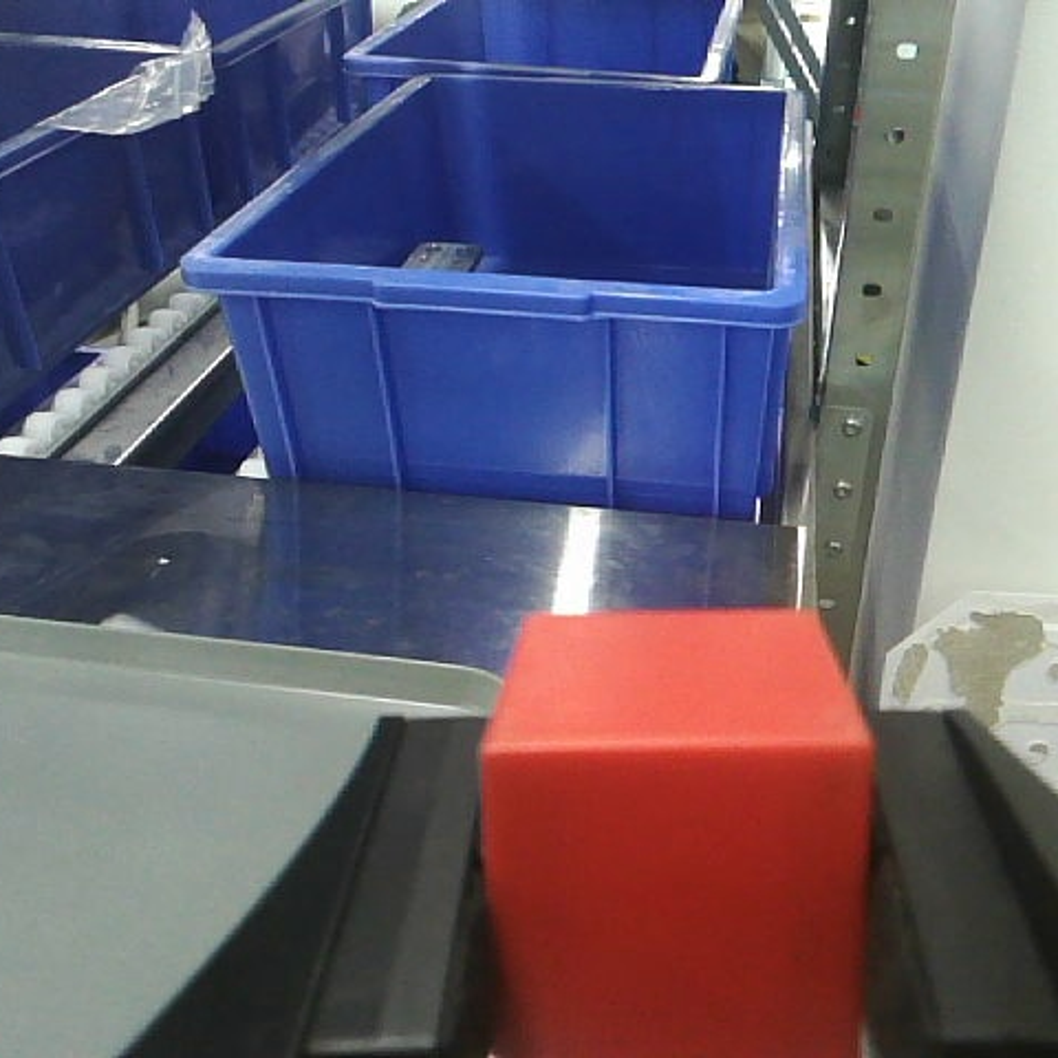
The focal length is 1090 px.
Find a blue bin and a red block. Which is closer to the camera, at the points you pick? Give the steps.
Blue bin: pixel (600, 364), depth ≈ 61.3 cm
Red block: pixel (679, 759), depth ≈ 9.0 cm
Depths: 9.0 < 61.3
Closer: red block
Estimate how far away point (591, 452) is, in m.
0.647
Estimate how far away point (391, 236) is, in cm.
87.4
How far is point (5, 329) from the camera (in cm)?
76.7
